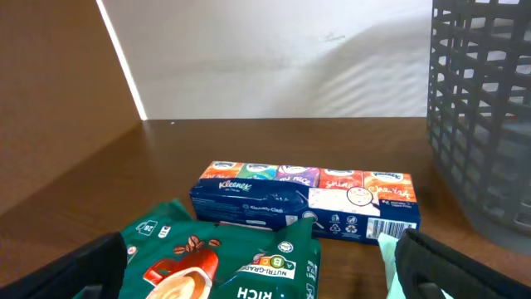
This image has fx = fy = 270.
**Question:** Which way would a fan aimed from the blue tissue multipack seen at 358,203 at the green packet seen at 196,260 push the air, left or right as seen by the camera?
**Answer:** left

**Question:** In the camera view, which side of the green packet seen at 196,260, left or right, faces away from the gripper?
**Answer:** left

